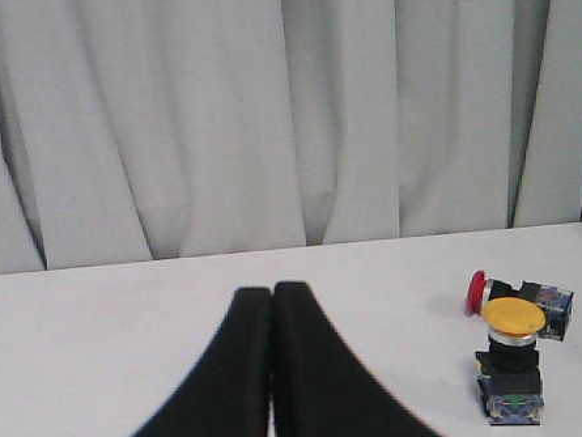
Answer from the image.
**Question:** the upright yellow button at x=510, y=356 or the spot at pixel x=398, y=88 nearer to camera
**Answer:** the upright yellow button at x=510, y=356

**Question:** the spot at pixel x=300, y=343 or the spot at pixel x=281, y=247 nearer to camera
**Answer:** the spot at pixel x=300, y=343

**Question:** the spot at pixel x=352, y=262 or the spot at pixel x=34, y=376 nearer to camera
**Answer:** the spot at pixel x=34, y=376

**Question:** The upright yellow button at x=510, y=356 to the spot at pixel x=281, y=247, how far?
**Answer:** about 32.1 centimetres

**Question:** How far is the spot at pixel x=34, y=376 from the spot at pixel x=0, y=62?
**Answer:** about 28.6 centimetres

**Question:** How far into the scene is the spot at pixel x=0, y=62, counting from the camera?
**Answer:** about 58.7 centimetres

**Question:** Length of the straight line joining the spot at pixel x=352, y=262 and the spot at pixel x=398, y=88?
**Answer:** about 18.2 centimetres

